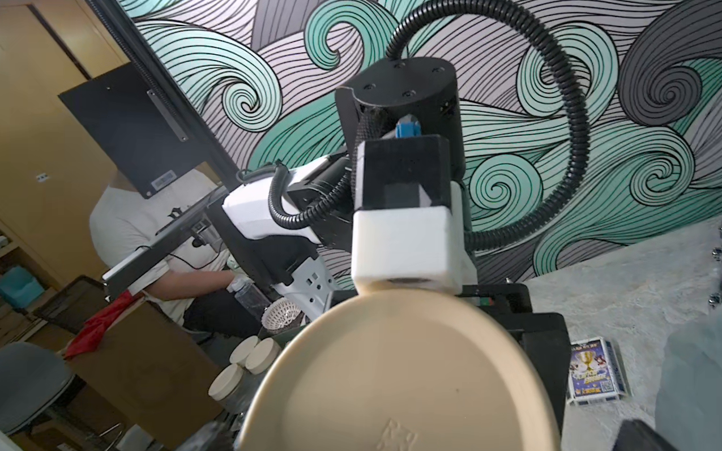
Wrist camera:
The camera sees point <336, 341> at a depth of 11.0 cm.
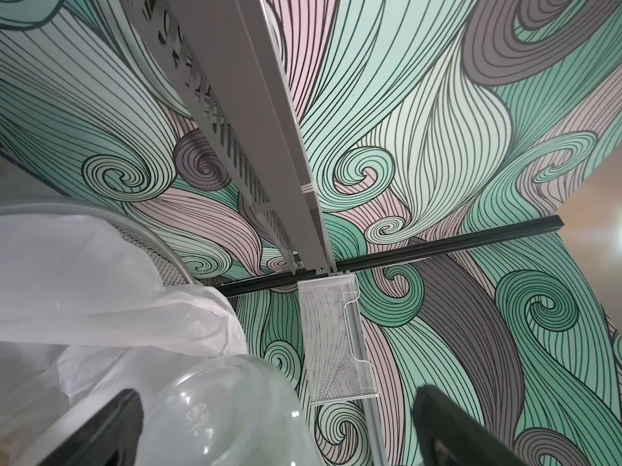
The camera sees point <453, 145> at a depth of 51.3 cm.
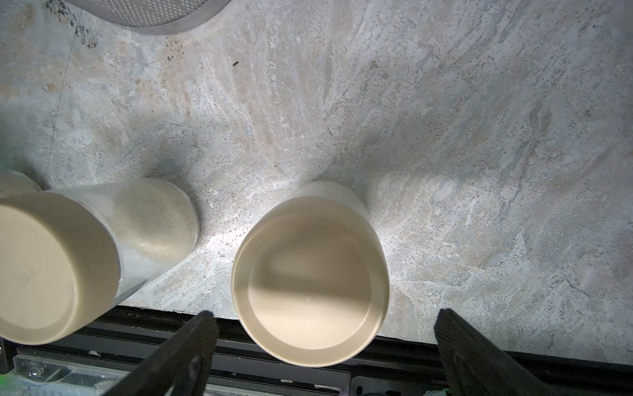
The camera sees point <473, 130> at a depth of 20.3 cm.
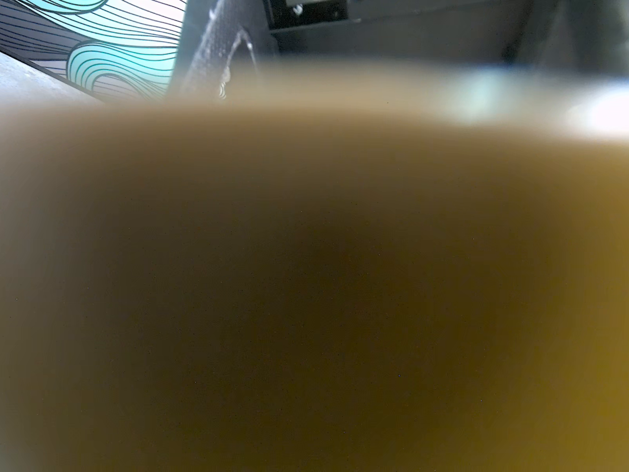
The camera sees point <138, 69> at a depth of 54.6 cm.
